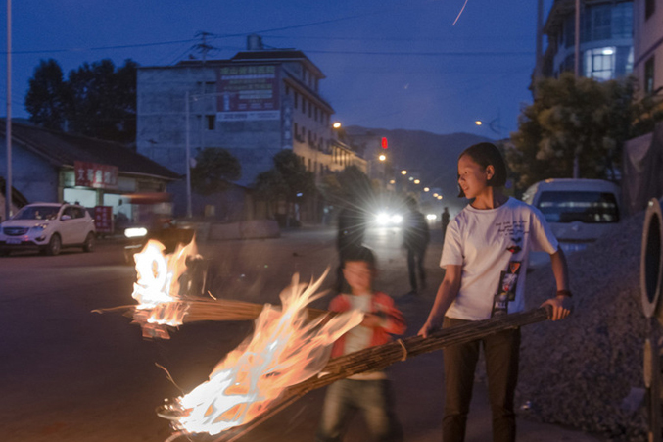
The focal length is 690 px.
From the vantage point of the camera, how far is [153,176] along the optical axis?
46194 millimetres

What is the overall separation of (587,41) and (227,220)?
100 ft

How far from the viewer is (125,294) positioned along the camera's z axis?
12.7 meters

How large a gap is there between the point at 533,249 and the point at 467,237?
1.24ft

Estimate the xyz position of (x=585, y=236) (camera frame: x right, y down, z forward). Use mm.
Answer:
(4603, 284, 12533)

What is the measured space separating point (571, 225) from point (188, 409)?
10072mm

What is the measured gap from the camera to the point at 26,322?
9350 millimetres

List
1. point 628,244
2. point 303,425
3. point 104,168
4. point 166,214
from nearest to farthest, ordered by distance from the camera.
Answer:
point 303,425, point 628,244, point 166,214, point 104,168

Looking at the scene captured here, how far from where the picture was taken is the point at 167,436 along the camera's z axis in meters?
4.84

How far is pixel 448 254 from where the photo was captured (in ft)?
12.7

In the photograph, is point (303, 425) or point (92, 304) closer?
point (303, 425)

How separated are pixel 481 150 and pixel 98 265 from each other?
17412mm

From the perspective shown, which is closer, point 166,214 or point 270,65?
point 166,214

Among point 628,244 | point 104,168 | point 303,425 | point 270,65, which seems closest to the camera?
point 303,425

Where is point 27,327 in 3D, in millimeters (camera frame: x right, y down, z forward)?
(-3960, 1392, 8998)

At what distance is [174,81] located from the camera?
62.9 m

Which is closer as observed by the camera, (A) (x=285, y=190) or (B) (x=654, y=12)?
(B) (x=654, y=12)

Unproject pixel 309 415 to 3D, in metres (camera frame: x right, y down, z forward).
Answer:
(-0.17, 1.53, 5.43)

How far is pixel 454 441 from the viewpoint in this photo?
3733 mm

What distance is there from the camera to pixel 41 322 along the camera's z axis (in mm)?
9381

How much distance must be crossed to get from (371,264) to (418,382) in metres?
2.54

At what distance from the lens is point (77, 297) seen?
475 inches

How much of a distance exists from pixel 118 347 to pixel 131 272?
30.6 ft
